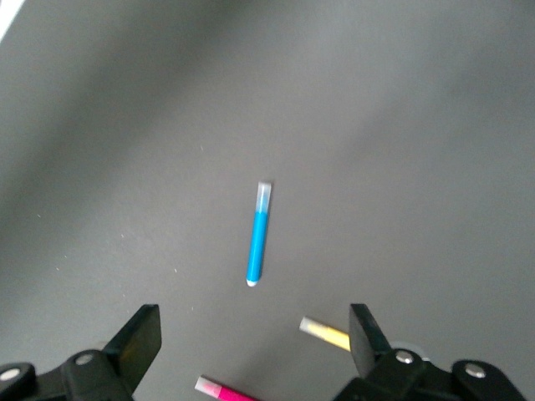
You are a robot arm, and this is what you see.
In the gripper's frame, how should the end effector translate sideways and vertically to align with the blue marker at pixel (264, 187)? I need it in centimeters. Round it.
right: 1; up: 5
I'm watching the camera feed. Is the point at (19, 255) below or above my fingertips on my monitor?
above
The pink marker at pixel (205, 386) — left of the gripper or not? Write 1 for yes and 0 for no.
1
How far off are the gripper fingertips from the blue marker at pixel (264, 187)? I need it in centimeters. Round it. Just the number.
25
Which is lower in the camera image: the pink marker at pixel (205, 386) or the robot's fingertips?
the pink marker at pixel (205, 386)
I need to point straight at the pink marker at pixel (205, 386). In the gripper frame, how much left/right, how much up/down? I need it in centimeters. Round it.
left: 8; down: 24
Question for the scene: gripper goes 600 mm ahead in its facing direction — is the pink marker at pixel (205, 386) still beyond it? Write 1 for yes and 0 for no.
0
